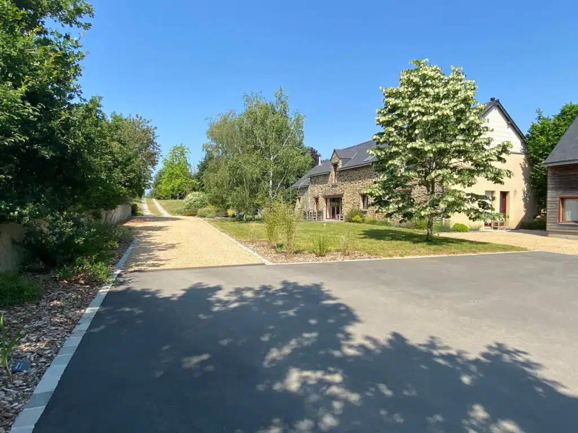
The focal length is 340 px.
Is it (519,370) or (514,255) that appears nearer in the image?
(519,370)

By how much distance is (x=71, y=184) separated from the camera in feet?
23.2

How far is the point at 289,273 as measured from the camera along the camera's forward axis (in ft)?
25.1

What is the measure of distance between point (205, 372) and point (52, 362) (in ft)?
5.22

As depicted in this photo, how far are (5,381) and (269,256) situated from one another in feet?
23.6

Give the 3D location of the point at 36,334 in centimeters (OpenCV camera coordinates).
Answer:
(-296, 138, 404)

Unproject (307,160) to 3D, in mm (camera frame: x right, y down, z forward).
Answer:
(1364, -4011, 24812)

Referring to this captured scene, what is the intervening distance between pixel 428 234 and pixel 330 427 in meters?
12.4

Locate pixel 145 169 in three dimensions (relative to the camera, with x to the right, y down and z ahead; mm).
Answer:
(-8883, -2879, 21266)

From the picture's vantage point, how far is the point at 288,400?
8.89 ft

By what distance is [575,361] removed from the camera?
3445 mm

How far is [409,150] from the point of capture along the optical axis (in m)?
12.5

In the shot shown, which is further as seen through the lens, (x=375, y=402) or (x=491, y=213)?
(x=491, y=213)

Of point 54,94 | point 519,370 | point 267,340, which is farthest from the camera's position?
point 54,94

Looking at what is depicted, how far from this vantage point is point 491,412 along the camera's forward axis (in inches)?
101

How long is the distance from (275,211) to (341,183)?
19.2 m

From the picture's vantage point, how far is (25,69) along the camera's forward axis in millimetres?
5383

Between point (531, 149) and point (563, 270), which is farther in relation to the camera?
point (531, 149)

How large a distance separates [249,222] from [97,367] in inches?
840

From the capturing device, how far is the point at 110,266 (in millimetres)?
8281

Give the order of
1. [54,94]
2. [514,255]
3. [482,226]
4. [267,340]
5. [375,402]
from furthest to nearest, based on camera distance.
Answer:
[482,226] → [514,255] → [54,94] → [267,340] → [375,402]

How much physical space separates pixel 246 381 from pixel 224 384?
0.18 m

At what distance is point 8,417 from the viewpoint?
2514 mm
